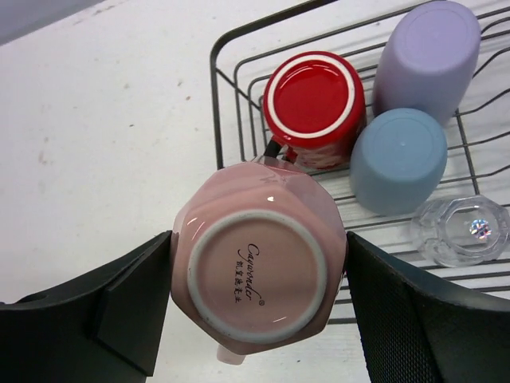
width of the pink mug at [259, 272]:
6.6 cm
distant one of the lavender cup at [429, 52], the upturned red mug at [312, 96]:
The upturned red mug
distance between the upturned red mug at [312, 96] and the light blue cup at [398, 155]:
8.5 cm
the lavender cup at [429, 52] ↔ the pink mug at [259, 272] distance:
19.3 cm
sensor-to-light blue cup at [398, 155] distance:
20.4 cm
